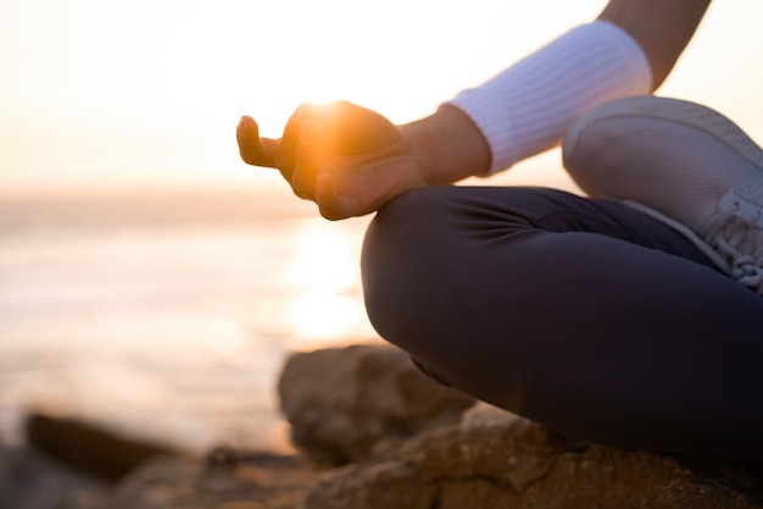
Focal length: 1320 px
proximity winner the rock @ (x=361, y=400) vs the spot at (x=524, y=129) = the spot at (x=524, y=129)
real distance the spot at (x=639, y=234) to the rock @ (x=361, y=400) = 69.8 cm
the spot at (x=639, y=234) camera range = 92.6 cm
